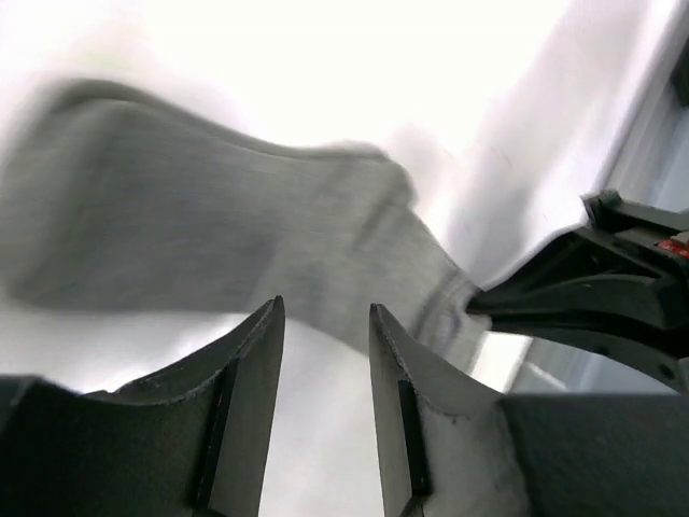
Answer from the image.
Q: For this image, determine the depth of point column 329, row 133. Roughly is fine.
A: 215 mm
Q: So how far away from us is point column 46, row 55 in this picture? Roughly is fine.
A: 151 mm
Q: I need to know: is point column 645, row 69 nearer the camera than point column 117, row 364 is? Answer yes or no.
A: No
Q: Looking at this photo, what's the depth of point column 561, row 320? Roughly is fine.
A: 221 mm
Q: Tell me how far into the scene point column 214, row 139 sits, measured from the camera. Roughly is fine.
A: 184 mm
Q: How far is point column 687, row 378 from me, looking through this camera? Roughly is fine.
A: 170 mm
